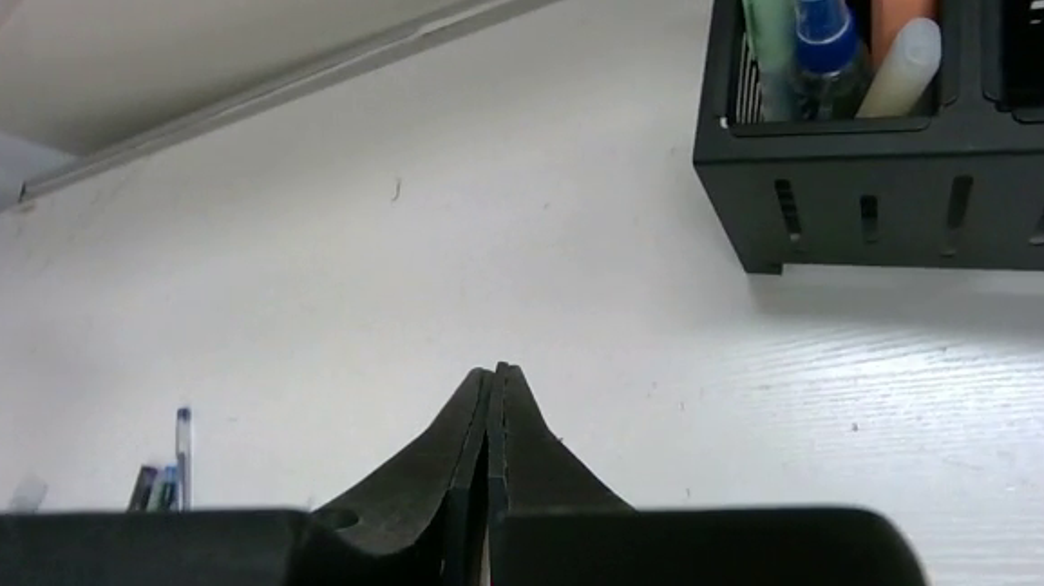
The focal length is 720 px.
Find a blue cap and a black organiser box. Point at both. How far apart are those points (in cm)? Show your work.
Blue cap: pixel (827, 31), depth ≈ 26.6 cm
Black organiser box: pixel (983, 181), depth ≈ 25.0 cm
Difference across the image ≈ 7.6 cm
Depth difference = 26.6 − 25.0 = 1.6 cm
Total distance = √(difference across the image² + depth difference²) = √(7.6² + 1.6²) = 7.8 cm
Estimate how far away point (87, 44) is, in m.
0.62
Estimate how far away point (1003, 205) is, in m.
0.26
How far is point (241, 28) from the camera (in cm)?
59.8
